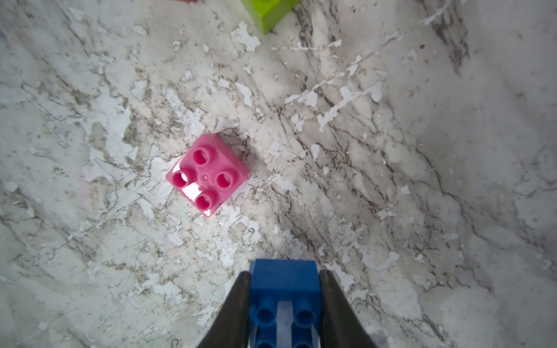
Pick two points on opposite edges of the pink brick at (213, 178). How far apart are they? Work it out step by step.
Real span ≈ 3.1 cm
Edges: (186, 151), (230, 195)
Span in the image = √((230 - 186)² + (195 - 151)²) = 62 px
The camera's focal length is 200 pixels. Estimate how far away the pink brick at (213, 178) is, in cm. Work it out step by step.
Depth = focal length · real span / span in the image = 200 · 3.1 / 62 = 10.0 cm
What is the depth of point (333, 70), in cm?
11.4
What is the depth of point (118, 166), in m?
0.12
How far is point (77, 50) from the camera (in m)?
0.11
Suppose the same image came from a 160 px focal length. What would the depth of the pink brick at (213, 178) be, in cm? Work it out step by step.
Depth = focal length · real span / span in the image = 160 · 3.1 / 62 = 8.0 cm
